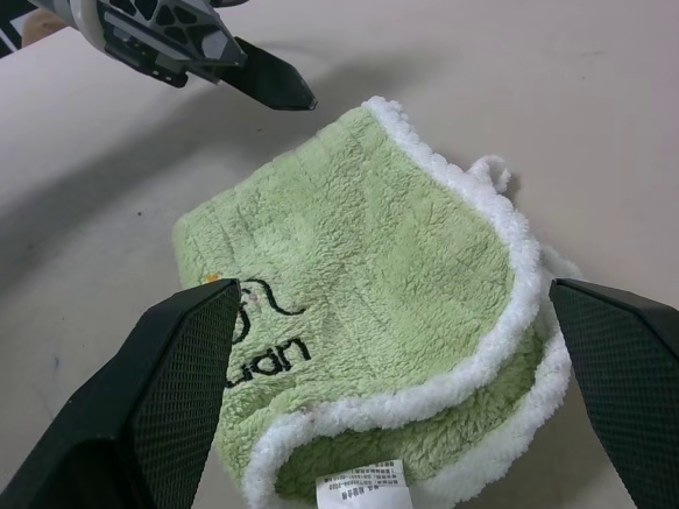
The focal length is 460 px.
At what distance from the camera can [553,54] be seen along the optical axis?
0.287m

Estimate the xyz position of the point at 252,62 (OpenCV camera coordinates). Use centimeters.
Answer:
(-5.1, -11.1, 26.2)

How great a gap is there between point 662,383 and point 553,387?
0.213 feet

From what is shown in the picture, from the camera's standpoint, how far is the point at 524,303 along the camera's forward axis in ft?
0.426

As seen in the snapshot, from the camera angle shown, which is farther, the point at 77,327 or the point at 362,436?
the point at 77,327

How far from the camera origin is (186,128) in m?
0.322

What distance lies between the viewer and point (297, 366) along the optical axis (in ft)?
0.501

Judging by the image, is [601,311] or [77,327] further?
[77,327]

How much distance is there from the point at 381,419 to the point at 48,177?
12.33 inches

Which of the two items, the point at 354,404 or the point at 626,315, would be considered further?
the point at 354,404

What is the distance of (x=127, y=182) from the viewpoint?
0.988ft

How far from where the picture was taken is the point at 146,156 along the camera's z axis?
0.313 meters

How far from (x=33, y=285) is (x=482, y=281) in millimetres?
253

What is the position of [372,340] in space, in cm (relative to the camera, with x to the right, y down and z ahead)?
(1.1, 3.0, 15.9)

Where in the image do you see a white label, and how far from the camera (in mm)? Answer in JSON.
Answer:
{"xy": [365, 493], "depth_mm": 124}

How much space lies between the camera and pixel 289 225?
0.664 ft

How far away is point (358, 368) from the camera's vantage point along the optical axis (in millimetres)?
151

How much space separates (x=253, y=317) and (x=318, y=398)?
4.7 centimetres
